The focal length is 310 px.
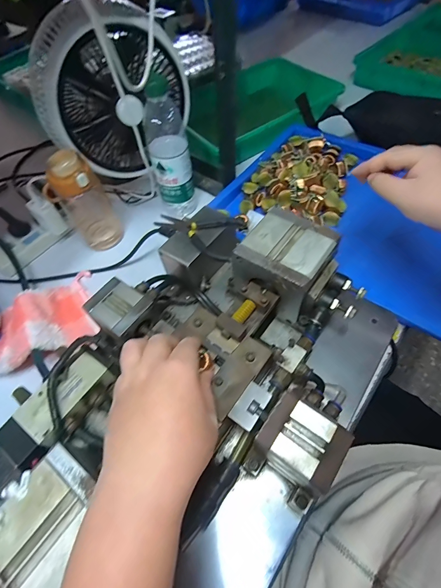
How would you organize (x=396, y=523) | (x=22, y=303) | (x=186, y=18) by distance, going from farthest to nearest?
(x=186, y=18)
(x=22, y=303)
(x=396, y=523)

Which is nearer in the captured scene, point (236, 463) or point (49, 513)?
point (49, 513)

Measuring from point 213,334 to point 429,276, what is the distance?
34.2 cm

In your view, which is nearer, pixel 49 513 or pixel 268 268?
pixel 49 513

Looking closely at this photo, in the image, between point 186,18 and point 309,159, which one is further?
point 186,18

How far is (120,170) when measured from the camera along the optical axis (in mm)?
554

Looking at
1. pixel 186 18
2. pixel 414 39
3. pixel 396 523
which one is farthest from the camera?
pixel 186 18

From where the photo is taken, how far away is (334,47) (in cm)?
103.9

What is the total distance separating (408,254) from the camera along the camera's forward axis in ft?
1.578

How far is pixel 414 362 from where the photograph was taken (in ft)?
3.539

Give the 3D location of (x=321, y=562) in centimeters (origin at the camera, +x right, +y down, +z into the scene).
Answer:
(8.3, 22.2, 25.4)

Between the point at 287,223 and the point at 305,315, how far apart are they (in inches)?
4.41

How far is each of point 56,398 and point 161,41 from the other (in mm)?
512

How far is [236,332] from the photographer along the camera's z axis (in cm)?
32.5

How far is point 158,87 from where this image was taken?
1.407 feet

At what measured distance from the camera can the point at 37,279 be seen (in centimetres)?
52.4

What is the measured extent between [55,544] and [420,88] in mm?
983

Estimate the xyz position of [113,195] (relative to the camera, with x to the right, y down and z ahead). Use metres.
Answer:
(-0.212, -0.197, 0.611)

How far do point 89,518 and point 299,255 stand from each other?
0.288m

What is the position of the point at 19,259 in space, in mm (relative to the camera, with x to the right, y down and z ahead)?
(-345, -58, 526)

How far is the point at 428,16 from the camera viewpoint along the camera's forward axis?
855mm

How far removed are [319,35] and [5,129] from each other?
1.062 metres

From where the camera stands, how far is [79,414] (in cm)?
33.9
